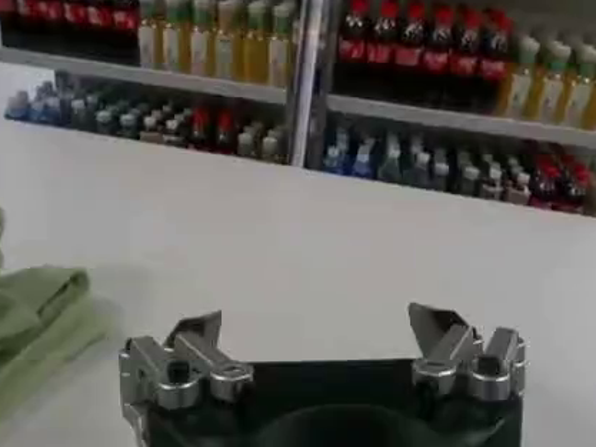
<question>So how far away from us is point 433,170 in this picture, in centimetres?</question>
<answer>130.2</answer>
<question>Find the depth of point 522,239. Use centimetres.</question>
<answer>50.3</answer>
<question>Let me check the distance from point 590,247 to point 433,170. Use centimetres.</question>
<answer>82.2</answer>
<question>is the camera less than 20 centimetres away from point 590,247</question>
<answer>No.</answer>
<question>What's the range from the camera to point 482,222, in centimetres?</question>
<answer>52.9</answer>
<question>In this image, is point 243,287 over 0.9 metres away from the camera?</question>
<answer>No.</answer>
